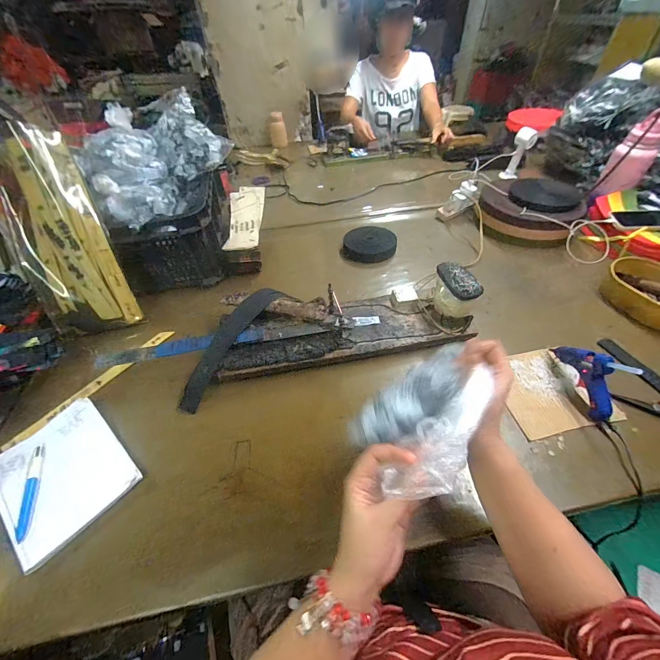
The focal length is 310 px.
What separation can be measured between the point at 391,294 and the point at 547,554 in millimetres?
485

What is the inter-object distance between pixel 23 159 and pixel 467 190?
1.012 metres

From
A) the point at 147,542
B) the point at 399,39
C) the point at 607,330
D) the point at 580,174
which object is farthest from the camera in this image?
the point at 399,39

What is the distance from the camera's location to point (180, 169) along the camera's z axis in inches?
29.74

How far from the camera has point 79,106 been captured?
1267mm

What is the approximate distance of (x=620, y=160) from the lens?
0.753 m

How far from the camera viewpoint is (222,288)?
2.551 ft

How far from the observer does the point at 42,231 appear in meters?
0.572

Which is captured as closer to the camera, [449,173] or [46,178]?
[46,178]

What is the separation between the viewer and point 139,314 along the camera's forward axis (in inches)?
26.70

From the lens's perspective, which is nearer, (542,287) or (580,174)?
(542,287)

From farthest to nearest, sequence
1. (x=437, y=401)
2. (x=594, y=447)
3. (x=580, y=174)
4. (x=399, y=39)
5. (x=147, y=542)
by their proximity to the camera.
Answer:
(x=399, y=39), (x=580, y=174), (x=594, y=447), (x=147, y=542), (x=437, y=401)

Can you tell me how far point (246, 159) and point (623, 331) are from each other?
53.55 inches

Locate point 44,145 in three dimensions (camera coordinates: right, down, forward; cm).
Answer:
(-50.3, -32.4, 55.5)

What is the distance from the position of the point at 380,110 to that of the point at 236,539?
1.750 metres

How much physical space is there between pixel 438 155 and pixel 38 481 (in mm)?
1558

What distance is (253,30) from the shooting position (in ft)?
4.014

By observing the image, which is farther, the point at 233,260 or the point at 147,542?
the point at 233,260

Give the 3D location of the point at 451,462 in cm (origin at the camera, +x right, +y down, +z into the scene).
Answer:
(10.0, 10.9, 24.6)

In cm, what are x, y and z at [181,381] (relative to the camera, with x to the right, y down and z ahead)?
(-27.5, 9.8, 57.4)

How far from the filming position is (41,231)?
22.53 inches

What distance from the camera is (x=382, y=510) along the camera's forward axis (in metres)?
0.274

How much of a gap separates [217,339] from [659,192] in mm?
1197
